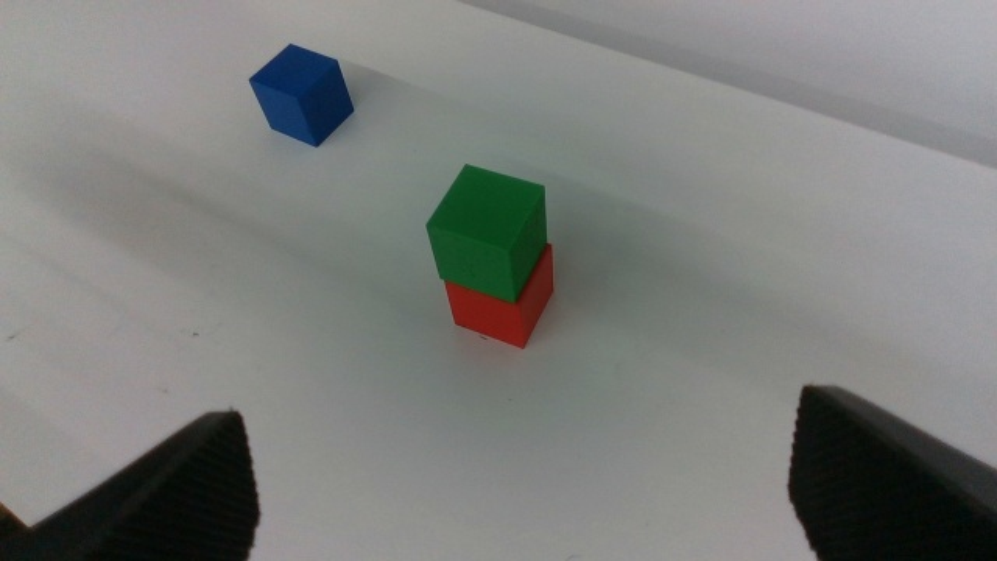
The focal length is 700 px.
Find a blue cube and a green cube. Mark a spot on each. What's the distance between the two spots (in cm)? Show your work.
Blue cube: at (304, 94), depth ≈ 53.2 cm
Green cube: at (486, 228), depth ≈ 37.8 cm
Gap in the image plane ≈ 17.9 cm
Depth gap = 53.2 - 37.8 = 15.4 cm
Straight-line distance = √(gap in the image plane² + depth gap²) = √(17.9² + 15.4²) = 23.6 cm
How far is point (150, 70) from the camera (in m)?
0.620
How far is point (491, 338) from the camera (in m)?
0.451
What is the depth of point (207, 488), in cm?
10.4
